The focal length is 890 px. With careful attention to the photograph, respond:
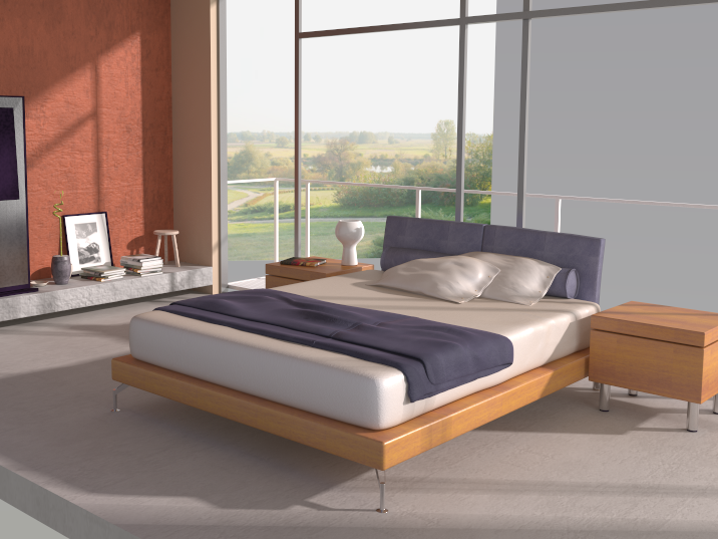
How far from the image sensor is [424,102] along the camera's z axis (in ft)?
84.7

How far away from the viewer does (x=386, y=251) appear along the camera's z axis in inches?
255

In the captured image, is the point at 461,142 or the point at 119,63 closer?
the point at 461,142

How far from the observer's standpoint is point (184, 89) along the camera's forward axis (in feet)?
27.7

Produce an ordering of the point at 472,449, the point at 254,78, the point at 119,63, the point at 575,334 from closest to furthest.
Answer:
the point at 472,449, the point at 575,334, the point at 119,63, the point at 254,78

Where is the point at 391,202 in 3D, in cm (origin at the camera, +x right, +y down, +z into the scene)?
(95, -198, 2613)

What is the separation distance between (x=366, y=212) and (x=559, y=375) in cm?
2113

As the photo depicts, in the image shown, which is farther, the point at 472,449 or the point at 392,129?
the point at 392,129

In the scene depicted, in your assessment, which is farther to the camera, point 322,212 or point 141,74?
point 322,212

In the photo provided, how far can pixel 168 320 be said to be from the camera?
4.85m

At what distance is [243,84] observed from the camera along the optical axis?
24.7m

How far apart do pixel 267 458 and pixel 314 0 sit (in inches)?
867

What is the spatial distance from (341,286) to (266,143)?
19.7m

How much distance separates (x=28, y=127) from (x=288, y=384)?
444 centimetres

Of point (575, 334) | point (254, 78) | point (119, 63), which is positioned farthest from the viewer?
point (254, 78)

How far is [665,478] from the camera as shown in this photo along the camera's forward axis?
4.33m

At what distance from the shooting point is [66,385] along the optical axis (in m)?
5.53

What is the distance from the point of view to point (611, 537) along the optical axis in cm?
370

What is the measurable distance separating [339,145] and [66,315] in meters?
18.6

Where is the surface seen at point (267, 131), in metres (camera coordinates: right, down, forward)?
(-2.61, -3.92, 25.08)

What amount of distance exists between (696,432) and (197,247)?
5068mm

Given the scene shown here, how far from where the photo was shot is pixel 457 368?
4259mm

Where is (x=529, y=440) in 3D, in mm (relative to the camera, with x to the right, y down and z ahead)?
(892, 890, 4782)
